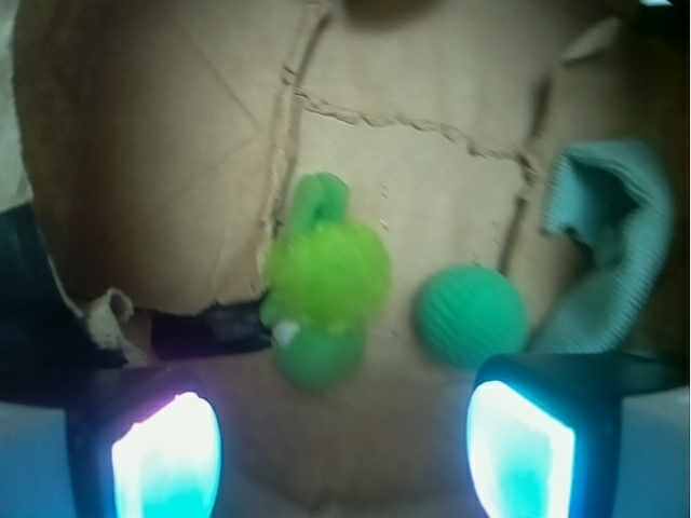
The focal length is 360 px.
Estimate, in the real 3D scene, the distance from the teal cloth seen at (605, 254) to the spot seen at (322, 284). Answer in centimeters. A rough figure will do.

About 11 centimeters.

Tell me the distance from the viewpoint to the spot seen at (322, 284). Answer in centimeters. A rough figure will do.

About 12 centimeters.

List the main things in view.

A fuzzy lime-green ball, a ridged teal-green ball, a green object partly under the fuzzy ball, a grayish-teal fabric item, black tape and two lit gripper fingers are in view.

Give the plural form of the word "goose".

Geese

Give me the range from the camera to the black strip seen at (211, 329). Answer in centimeters. A rough figure will do.

About 14 centimeters.

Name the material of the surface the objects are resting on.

Brown cardboard

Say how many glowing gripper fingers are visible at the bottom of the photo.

There are two glowing gripper fingers.

